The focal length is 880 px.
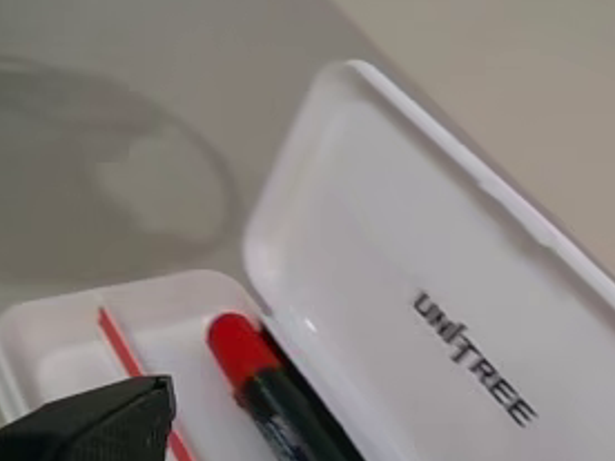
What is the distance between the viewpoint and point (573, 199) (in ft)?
1.534

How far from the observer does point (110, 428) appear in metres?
0.083

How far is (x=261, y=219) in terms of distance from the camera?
0.320 meters

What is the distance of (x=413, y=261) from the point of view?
271mm

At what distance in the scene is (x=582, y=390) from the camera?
221 millimetres

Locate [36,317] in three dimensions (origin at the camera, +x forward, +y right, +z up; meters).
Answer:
(0.303, -0.090, -0.030)

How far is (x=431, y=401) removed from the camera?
263mm

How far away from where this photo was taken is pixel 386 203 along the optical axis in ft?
0.917

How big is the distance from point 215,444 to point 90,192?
0.143m

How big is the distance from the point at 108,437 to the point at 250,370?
21.1 cm

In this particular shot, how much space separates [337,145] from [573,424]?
12.3 cm

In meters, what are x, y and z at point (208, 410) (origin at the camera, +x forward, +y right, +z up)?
(0.295, -0.033, -0.061)

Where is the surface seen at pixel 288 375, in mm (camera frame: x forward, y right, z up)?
(294, -6, -49)

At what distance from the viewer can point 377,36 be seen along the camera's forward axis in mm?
591

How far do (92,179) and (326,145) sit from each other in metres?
0.133

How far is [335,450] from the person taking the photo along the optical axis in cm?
26.6

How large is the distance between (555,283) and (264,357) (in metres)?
0.110
